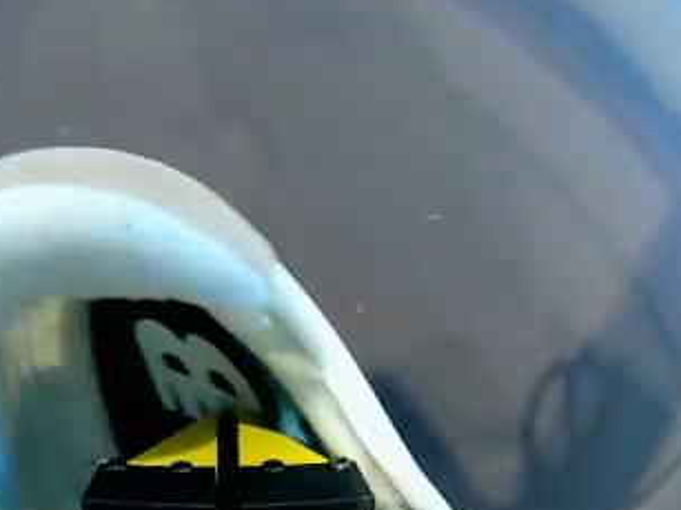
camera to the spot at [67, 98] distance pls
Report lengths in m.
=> Close to 0.154 meters.
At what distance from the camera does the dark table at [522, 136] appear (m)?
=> The camera is 0.225 meters from the dark table at [522, 136].
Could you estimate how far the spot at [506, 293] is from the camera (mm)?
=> Maybe 197 millimeters.
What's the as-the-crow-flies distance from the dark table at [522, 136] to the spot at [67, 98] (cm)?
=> The distance is about 21.3 centimeters.
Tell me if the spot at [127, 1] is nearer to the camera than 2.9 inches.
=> no
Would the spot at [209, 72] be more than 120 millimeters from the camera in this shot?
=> yes
